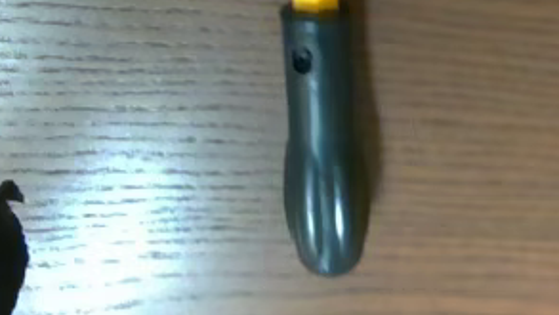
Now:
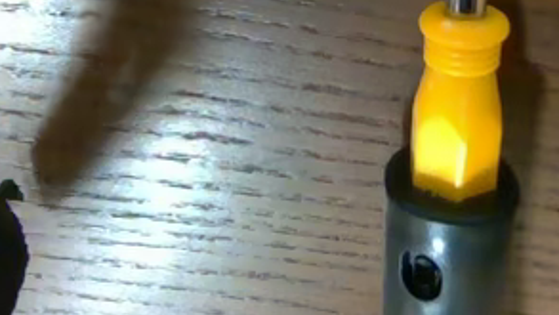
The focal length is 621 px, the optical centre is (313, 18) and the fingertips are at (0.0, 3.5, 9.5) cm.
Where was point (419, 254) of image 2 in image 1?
[300, 48]
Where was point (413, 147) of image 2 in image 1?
out of view
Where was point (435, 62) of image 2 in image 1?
out of view
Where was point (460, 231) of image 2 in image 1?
[317, 25]
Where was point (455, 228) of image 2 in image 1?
[315, 23]
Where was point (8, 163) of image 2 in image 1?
[53, 40]
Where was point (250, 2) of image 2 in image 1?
out of view
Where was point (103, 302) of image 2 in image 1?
[116, 141]
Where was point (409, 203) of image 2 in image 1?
[291, 19]
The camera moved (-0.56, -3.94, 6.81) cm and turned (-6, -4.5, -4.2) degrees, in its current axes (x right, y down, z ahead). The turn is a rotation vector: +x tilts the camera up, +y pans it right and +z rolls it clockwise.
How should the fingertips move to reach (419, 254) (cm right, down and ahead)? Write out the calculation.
Same point in image 1: (300, 48)
Lens distortion: small
Without the rotation = (300, 48) rotated by (6, 4.5, 4.2) degrees = (349, -16)
Parallax in y = -16 - 254 = -270 px
Pixels from centre = -16 - 18 = -34 px
Depth = (focal length * move down - pixels from centre * move ahead) / parallax = (621 * (-3.94) - (-34) * 6.81) / (-270) = (-2446.74 - (-231.54)) / (-270) = -2215.2 / (-270) = 8.2 cm
Right of the camera = (x - centre x) * depth / focal length = (419 - 313) * 8.2 / 621 = 1.4 cm
Down from the camera = (y - centre y) * depth / focal length = (254 - 18) * 8.2 / 621 = 3.1 cm
Offset = (right, down, depth) - fingertips = (1.4, 3.1, 8.2) - (0.0, 3.5, 9.5) = (1.4, -0.4, -1.3) cm
Between the fingers? yes
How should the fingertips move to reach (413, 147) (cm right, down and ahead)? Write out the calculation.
Same point in image 1: out of view, so can't triangulate
Depth by eye ~ 8.1 cm
Right of the camera = (x - centre x) * depth / focal length = (413 - 313) * 8.1 / 621 = 1.3 cm
Down from the camera = (y - centre y) * depth / focal length = (147 - 18) * 8.1 / 621 = 1.7 cm
Offset = (right, down, depth) - fingertips = (1.3, 1.7, 8.1) - (0.0, 3.5, 9.5) = (1.3, -1.8, -1.4) cm
Between the fingers? no
